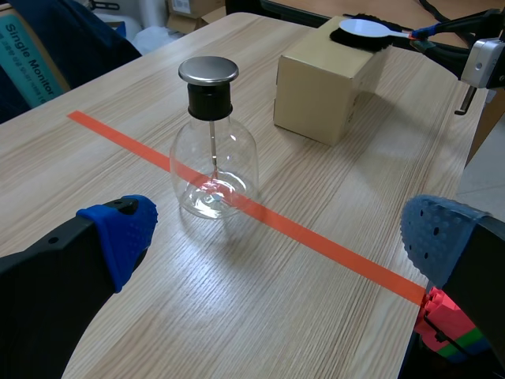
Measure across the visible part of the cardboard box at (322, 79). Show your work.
Actual span: about 12.8 cm
Edges: (291, 130), (344, 45)
Span in pixels = sqrt((344 - 291)^2 + (130 - 45)^2) = 100 px
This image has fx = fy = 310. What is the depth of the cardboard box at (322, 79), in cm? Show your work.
Depth = focal length * actual span / span in pixels = 310 * 12.8 / 100 = 39.7 cm
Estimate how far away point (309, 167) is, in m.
0.40
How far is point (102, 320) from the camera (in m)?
0.27
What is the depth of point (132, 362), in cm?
24.8
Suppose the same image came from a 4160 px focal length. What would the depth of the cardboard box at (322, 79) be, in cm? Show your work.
Depth = focal length * actual span / span in pixels = 4160 * 12.8 / 100 = 532.5 cm
